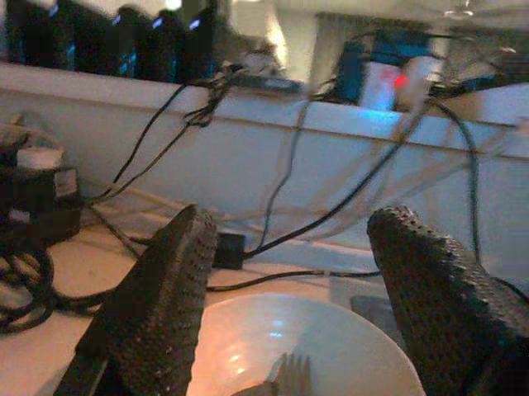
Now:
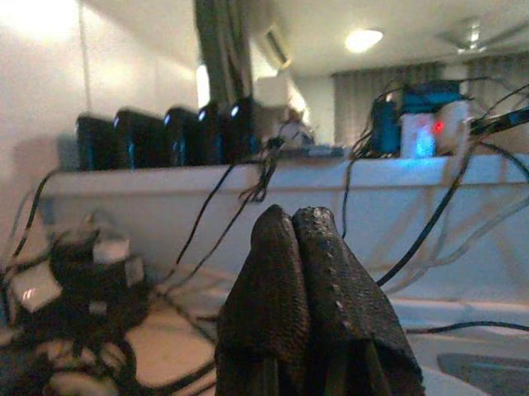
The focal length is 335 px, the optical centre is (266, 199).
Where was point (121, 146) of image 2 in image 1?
[58, 42]
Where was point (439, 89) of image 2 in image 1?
[410, 41]
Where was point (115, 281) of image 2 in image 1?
[41, 191]
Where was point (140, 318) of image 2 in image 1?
[69, 233]
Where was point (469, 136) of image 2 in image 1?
[427, 96]
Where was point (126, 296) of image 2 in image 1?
[54, 208]
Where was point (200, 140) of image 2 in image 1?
[153, 52]
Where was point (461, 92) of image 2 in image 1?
[432, 49]
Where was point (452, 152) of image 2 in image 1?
[408, 109]
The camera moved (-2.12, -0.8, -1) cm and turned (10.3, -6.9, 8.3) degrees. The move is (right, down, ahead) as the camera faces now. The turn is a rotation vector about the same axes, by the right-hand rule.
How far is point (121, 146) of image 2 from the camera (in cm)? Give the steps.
Match in image 1: (58, 42)
Lens distortion: small
With the camera's turn undone = (58, 42) rotated by (-10.3, 6.9, -8.3) degrees = (106, 142)
Shift in x = 106 - 121 = -15 px
Pixels from centre = 106 - 266 = -160 px
Depth = (focal length · move right - pixels from centre · move ahead) / shift = (335 · (-2.12) - (-160) · (-1)) / (-15) = (-710.2 - 160) / (-15) = -870.2 / (-15) = 58.0 cm
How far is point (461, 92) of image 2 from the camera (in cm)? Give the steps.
Match in image 1: (432, 49)
Lens distortion: small
With the camera's turn undone = (432, 49) rotated by (-10.3, 6.9, -8.3) degrees = (452, 85)
Shift in x = 452 - 461 = -9 px, too small to triangulate
Estimated depth ≈ 44.2 cm
